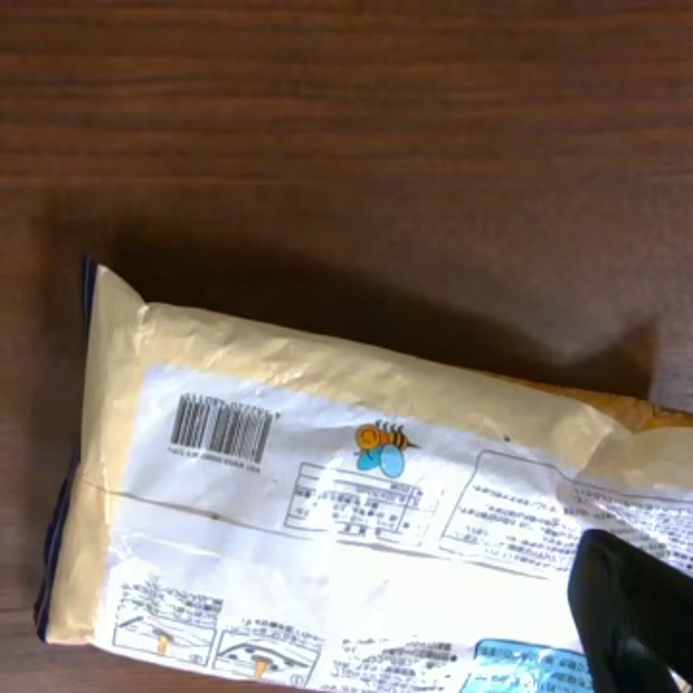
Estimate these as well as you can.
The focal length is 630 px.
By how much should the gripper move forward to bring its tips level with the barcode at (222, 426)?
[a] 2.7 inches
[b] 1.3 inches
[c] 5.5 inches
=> a
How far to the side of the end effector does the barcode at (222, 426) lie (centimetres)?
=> 1.2 centimetres to the left
